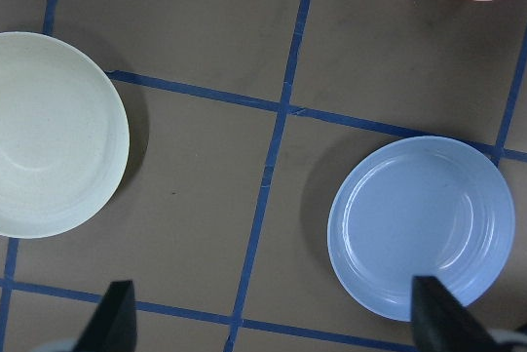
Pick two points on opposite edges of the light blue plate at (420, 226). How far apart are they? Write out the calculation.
Actual span ≈ 20.2 cm
Edge pixels: (328, 252), (513, 200)
Apparent span = √((513 − 328)² + (252 − 200)²) = 192 px
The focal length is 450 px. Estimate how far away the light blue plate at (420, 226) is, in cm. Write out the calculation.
Depth = focal length × actual span / apparent span = 450 × 20.2 / 192 = 47.3 cm
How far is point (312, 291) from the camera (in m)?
0.50
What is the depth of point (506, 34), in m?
0.47
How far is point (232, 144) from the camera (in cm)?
47.2
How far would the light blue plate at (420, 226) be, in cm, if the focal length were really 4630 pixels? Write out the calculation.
Depth = focal length × actual span / apparent span = 4630 × 20.2 / 192 = 487.1 cm
